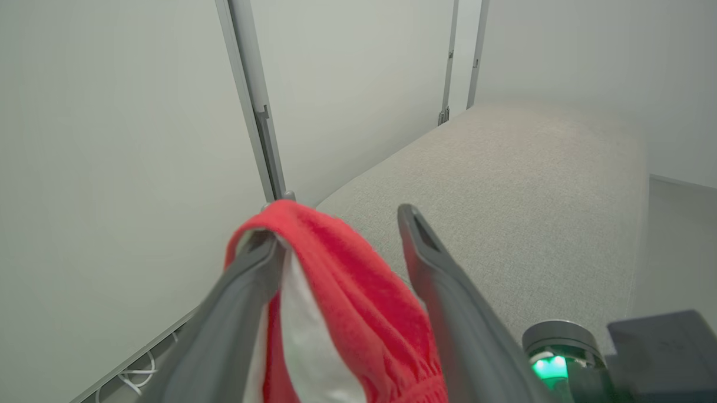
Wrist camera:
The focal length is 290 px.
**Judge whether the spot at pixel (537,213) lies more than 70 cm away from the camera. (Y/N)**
N

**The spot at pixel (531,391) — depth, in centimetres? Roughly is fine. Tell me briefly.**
The z-distance from the camera to the spot at pixel (531,391) is 5 cm.

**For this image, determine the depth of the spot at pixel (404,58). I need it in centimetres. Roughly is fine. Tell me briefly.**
The estimated depth of the spot at pixel (404,58) from the camera is 110 cm.

